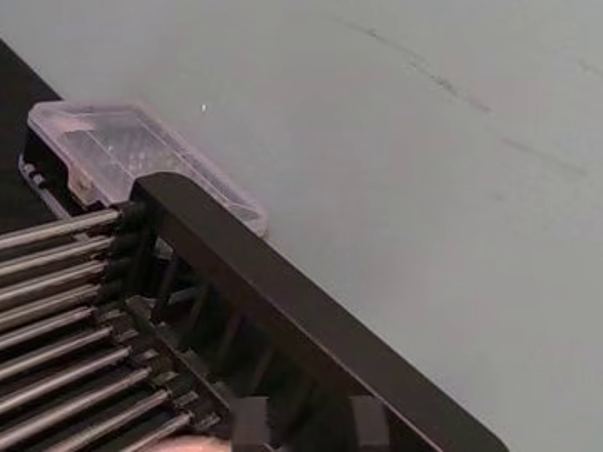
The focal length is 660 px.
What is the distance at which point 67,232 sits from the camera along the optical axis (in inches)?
11.72

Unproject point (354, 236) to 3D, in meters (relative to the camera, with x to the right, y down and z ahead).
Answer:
(0.032, 0.006, 0.394)

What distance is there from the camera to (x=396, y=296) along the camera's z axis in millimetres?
381

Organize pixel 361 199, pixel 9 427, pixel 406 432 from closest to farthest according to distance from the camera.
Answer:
pixel 406 432, pixel 9 427, pixel 361 199

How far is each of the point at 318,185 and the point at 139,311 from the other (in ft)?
0.432

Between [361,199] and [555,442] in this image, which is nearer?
[555,442]

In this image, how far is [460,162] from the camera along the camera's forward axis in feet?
1.120

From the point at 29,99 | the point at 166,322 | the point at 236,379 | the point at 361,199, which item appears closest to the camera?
the point at 236,379

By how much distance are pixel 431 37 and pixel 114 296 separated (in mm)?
216

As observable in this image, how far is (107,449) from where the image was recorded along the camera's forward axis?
0.942 ft

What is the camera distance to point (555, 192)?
31.2 centimetres

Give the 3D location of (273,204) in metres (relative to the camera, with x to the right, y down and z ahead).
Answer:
(-0.019, -0.014, 0.433)

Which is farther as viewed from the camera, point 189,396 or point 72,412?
point 189,396

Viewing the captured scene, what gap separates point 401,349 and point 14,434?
211 mm

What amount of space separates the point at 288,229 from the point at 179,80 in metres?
0.142

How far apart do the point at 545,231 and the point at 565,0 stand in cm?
10.6

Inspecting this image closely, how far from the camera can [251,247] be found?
0.315 metres

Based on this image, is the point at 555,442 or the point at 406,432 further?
the point at 555,442

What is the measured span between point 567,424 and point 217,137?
281 mm

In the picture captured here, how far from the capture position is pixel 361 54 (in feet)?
1.216

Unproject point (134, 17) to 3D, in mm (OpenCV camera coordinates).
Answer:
(-128, -160, 498)

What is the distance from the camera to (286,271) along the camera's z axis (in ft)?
1.013

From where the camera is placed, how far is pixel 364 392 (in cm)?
26.5
